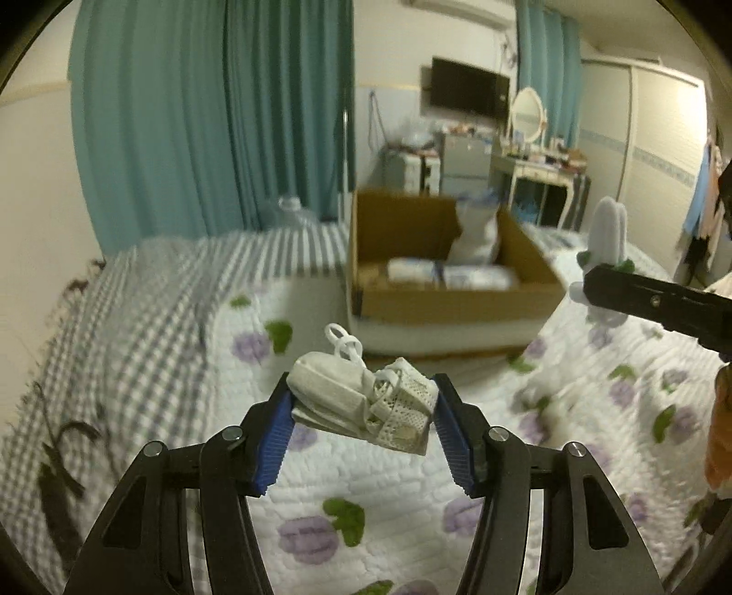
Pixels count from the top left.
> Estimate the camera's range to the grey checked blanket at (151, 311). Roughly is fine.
In camera coordinates, the grey checked blanket at (151, 311) has a depth of 27cm.
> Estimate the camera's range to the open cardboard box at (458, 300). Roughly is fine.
In camera coordinates, the open cardboard box at (458, 300) has a depth of 22cm.
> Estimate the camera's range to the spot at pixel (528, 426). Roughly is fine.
In camera coordinates, the spot at pixel (528, 426) has a depth of 24cm.
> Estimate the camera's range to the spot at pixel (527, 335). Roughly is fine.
In camera coordinates, the spot at pixel (527, 335) has a depth of 27cm.
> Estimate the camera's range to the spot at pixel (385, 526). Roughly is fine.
In camera coordinates, the spot at pixel (385, 526) has a depth of 17cm.
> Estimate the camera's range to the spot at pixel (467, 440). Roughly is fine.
In camera coordinates, the spot at pixel (467, 440) has a depth of 8cm.
